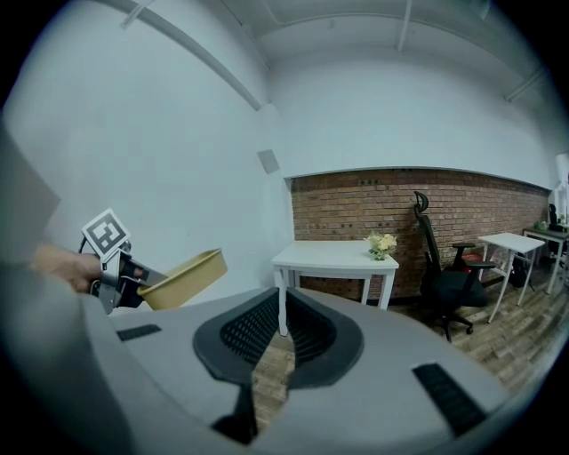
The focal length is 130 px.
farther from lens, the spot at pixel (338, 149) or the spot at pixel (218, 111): the spot at pixel (338, 149)
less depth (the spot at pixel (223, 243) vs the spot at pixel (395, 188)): the spot at pixel (223, 243)
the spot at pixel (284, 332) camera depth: 99.5 centimetres
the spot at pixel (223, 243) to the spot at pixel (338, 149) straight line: 119.4 centimetres
